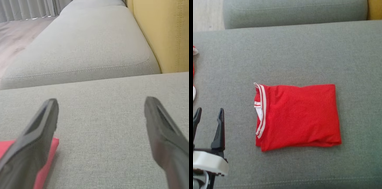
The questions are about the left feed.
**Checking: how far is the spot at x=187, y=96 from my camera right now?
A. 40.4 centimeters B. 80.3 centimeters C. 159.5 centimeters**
A

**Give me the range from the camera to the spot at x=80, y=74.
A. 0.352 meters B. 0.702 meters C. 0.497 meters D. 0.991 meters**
B

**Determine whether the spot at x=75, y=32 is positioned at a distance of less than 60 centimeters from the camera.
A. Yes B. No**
B

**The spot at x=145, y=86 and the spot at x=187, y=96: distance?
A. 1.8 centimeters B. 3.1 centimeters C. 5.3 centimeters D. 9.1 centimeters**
D

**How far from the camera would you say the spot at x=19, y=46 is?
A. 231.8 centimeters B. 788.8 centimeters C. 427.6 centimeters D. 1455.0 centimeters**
A

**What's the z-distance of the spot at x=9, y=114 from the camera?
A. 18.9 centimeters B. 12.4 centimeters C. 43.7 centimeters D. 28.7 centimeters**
C

